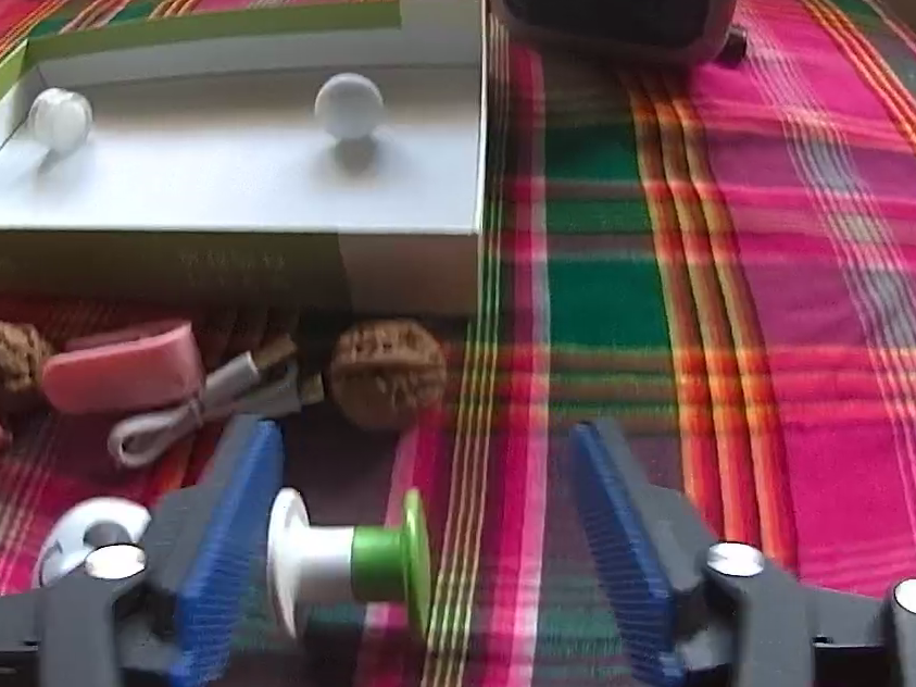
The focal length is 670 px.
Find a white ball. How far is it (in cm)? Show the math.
Position in the image: (347, 103)
Edges: (324, 85), (376, 129)
Span in the image = √((376 − 324)² + (129 − 85)²) = 68 px
Actual span ≈ 2.6 cm
Depth = focal length × actual span ÷ span in the image = 670 × 2.6 ÷ 68 = 25.6 cm
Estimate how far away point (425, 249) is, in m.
0.175
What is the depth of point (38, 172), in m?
0.268
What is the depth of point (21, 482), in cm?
16.5
